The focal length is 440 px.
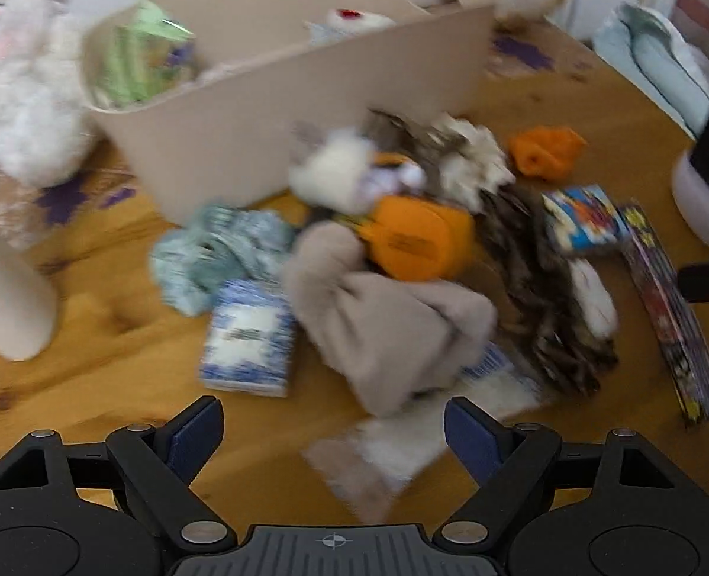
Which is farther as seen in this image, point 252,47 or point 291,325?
point 252,47

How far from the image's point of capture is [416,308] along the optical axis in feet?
0.648

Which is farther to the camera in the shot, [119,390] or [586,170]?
[586,170]

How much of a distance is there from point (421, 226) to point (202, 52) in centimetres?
27.7

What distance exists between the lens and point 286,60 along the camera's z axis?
206mm

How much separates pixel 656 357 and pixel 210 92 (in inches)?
12.29

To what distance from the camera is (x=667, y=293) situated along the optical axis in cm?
24.4

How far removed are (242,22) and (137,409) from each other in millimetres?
330

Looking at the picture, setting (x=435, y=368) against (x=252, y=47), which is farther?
(x=252, y=47)

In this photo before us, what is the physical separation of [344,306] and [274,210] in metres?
0.116

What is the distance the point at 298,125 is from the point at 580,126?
262 millimetres

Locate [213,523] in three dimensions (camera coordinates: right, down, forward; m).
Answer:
(-0.023, 0.038, 0.062)

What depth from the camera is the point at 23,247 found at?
0.968 feet

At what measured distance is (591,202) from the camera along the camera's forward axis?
0.922 feet

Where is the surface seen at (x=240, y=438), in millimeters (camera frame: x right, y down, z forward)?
(-60, 79, 218)

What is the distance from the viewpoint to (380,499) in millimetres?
202

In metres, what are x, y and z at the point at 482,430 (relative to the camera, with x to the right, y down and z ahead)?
(0.033, 0.036, 0.107)

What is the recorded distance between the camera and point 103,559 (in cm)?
4.7

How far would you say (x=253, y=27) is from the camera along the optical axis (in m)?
0.344

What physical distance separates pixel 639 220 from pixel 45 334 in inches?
16.89

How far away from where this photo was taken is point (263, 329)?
9.24 inches
